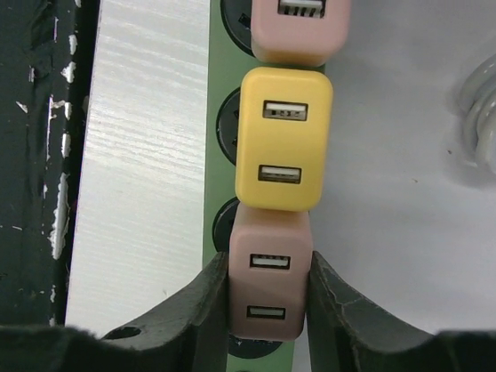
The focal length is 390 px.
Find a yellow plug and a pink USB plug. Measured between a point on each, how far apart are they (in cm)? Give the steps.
Yellow plug: at (285, 95), depth ~ 10.4 cm
Pink USB plug: at (298, 27), depth ~ 9.8 cm
Difference across the image ~ 1.6 cm
Depth difference = 10.4 - 9.8 = 0.6 cm
Straight-line distance = sqrt(difference across the image**2 + depth difference**2) = sqrt(1.6**2 + 0.6**2) = 1.7 cm
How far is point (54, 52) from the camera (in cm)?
17.3
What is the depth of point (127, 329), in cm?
7.5
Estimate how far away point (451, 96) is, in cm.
17.6
